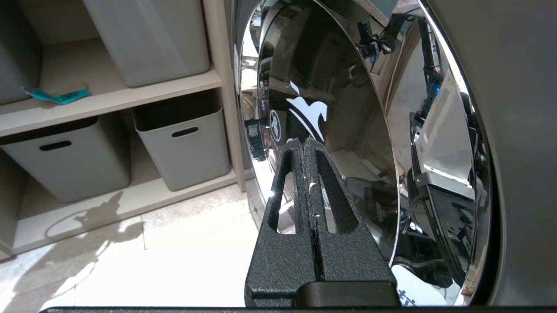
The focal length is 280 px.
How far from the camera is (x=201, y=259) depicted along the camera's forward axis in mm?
874

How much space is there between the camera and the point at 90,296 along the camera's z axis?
79.2 centimetres

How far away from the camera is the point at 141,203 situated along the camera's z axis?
0.969 m

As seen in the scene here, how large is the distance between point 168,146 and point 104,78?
0.254 metres

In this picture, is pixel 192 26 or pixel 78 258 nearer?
pixel 192 26

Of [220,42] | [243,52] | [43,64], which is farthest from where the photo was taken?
[43,64]

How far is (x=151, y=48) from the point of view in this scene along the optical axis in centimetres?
69.0

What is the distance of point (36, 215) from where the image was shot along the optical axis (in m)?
0.920

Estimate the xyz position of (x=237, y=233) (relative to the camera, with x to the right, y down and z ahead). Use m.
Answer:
(-0.143, 0.257, 0.936)

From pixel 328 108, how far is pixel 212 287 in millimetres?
714

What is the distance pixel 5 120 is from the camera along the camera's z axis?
2.140ft

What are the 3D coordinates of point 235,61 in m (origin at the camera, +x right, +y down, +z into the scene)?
(-0.086, -0.180, 0.529)

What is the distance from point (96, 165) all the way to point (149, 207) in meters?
0.215

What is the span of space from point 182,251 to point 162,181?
0.277 m

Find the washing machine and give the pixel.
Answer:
[348,130]

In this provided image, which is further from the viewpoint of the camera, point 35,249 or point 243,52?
point 35,249

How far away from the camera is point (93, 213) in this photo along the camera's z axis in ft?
3.077

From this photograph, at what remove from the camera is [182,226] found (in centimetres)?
95.2
